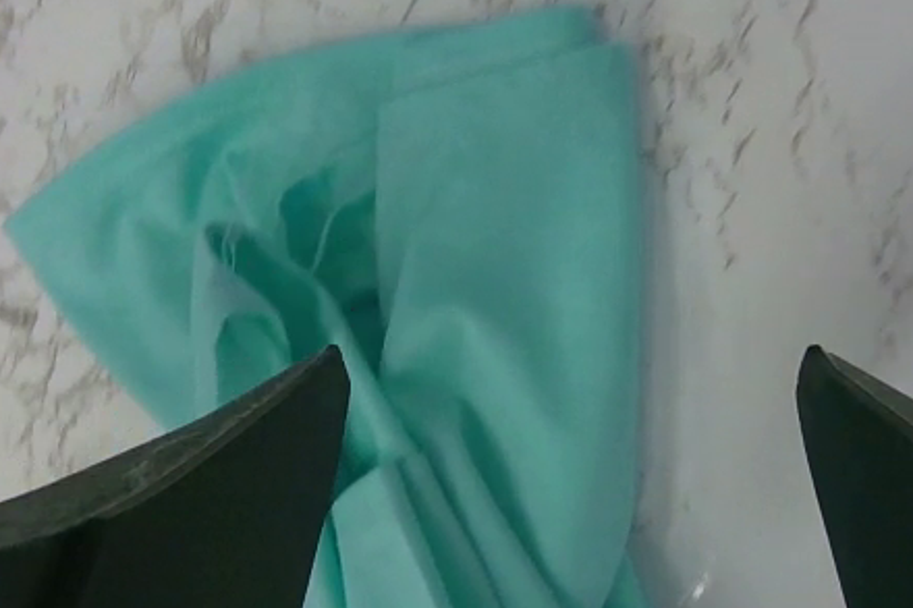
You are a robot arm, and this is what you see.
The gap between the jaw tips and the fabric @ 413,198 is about 4.6 inches.
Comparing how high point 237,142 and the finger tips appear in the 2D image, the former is higher.
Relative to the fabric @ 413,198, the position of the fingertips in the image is lower.
